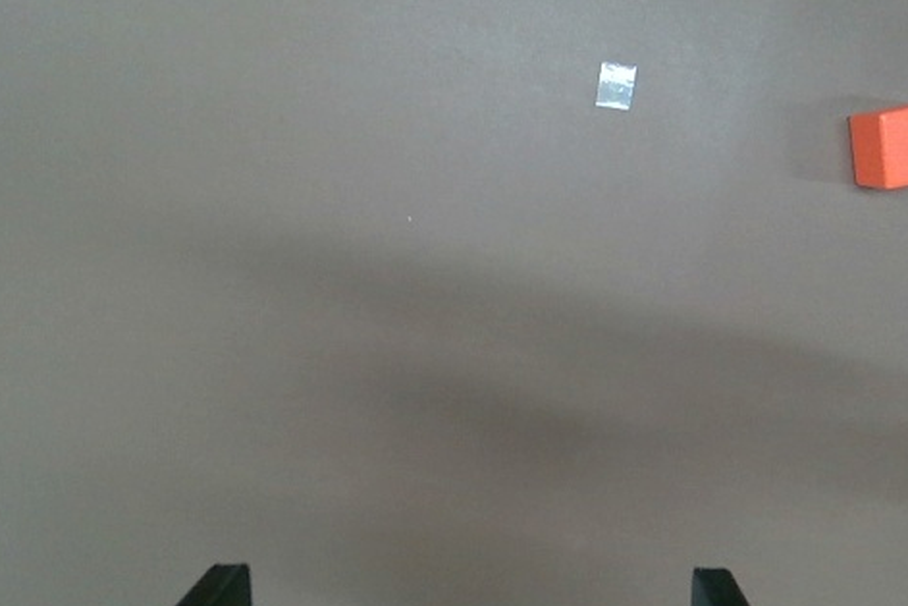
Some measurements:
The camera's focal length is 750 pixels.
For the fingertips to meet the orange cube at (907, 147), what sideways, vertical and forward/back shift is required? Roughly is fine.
Go 26 cm to the right, 13 cm up and 33 cm forward.

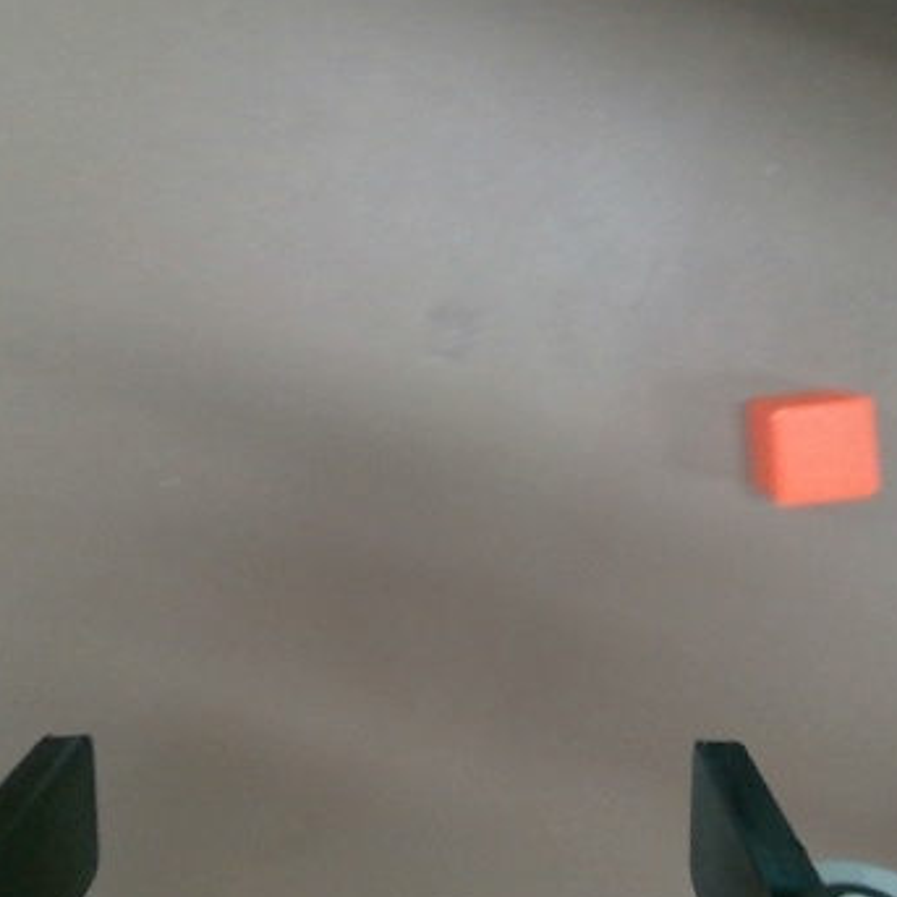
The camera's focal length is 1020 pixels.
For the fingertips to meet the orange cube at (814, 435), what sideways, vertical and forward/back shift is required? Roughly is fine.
Go 19 cm to the right, 0 cm up and 34 cm forward.

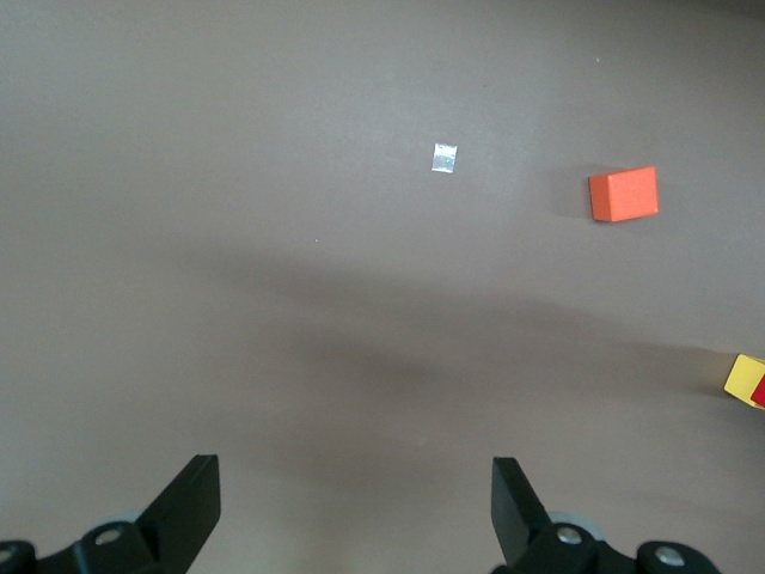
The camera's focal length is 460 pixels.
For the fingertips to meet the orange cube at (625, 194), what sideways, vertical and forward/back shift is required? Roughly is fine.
Go 26 cm to the right, 14 cm up and 33 cm forward.

